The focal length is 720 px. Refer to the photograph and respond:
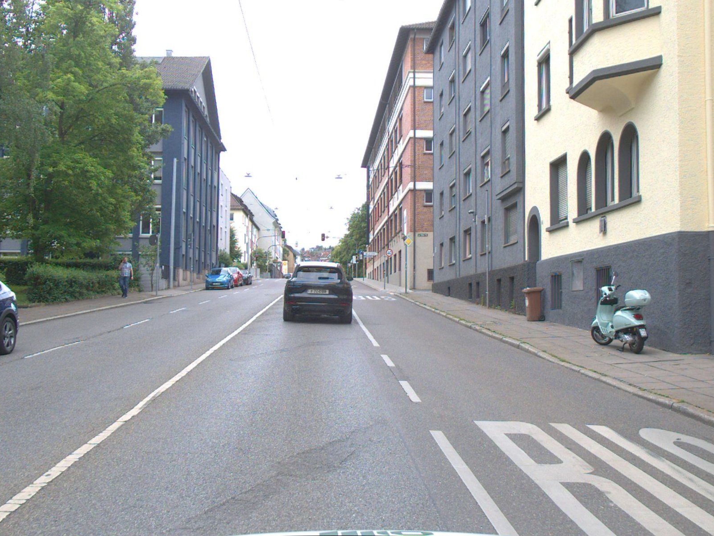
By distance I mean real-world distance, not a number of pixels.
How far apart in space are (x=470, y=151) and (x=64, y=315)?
18.2 meters

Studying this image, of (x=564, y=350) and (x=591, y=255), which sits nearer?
(x=564, y=350)

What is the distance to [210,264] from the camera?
6467 centimetres

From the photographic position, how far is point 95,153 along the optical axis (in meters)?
31.3

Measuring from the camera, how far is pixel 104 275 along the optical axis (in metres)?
34.2

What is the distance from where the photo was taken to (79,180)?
3263 centimetres

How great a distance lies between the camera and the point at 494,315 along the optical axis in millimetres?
23380

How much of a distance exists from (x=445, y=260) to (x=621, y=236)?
22.5 meters

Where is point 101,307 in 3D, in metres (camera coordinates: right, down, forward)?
(-9.83, 1.47, 27.44)

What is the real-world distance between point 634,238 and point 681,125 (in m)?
2.73

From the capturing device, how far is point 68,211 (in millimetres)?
33259

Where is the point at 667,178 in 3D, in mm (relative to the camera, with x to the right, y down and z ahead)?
(5902, -1609, 13835)

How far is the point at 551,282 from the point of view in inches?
802

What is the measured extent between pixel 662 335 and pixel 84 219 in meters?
26.1

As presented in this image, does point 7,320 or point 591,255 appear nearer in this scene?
point 7,320

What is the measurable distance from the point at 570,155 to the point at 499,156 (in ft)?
22.5

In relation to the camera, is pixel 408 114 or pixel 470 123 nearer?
pixel 470 123

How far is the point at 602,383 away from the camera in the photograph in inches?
422

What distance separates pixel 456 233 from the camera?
116ft

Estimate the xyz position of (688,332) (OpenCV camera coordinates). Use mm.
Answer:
(5933, 1107, 13075)

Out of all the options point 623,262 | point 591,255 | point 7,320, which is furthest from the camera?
point 591,255

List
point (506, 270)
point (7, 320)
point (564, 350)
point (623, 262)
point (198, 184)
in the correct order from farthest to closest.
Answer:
point (198, 184)
point (506, 270)
point (623, 262)
point (564, 350)
point (7, 320)

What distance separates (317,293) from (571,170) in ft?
24.3
